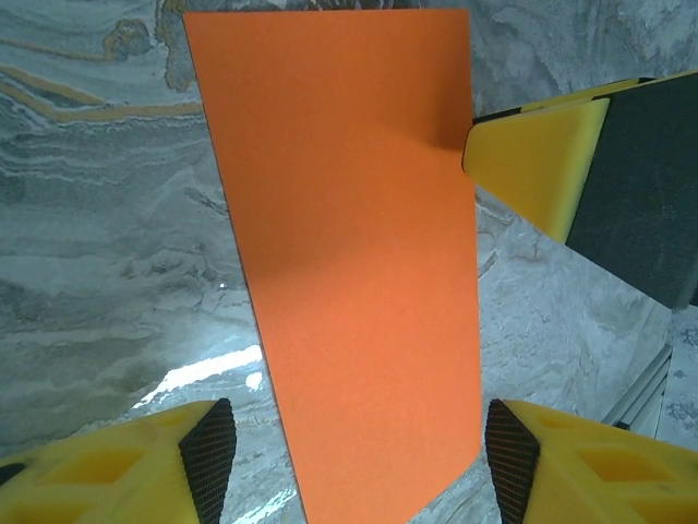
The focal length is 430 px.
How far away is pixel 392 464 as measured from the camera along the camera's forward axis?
0.175 metres

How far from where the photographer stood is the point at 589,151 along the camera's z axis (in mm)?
101

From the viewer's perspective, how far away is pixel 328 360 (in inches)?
5.41

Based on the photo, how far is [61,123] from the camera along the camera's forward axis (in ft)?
0.262

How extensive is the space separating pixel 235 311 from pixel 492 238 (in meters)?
0.130

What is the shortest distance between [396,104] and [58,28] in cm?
9.0

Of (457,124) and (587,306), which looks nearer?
(457,124)

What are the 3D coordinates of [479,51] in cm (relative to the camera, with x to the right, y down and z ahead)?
(4.8, -8.2, 16.5)

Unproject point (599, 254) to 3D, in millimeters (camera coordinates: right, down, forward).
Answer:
(62, -2, 108)

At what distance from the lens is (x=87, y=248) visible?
87mm

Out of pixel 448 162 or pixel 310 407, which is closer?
pixel 310 407

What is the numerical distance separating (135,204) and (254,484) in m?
0.089

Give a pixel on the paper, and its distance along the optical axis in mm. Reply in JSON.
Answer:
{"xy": [349, 252], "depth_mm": 133}

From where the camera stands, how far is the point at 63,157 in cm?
8.1

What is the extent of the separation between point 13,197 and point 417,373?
14.4 centimetres

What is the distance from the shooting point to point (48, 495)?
57 millimetres

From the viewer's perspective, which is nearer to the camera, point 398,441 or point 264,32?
point 264,32

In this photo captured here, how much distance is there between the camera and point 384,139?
0.443ft
